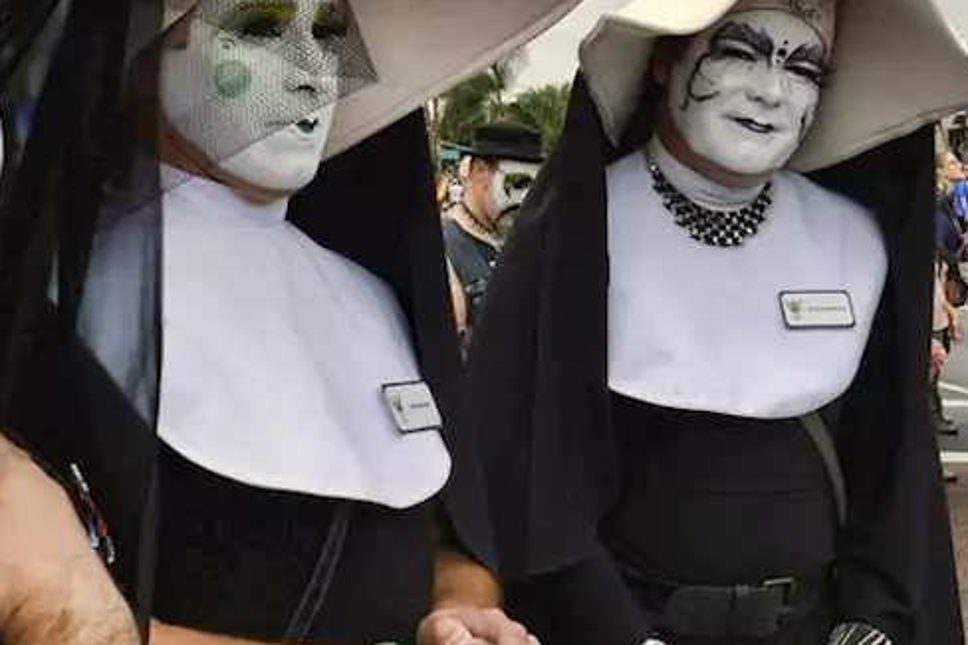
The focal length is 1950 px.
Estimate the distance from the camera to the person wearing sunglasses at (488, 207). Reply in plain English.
4.88 m from the camera.
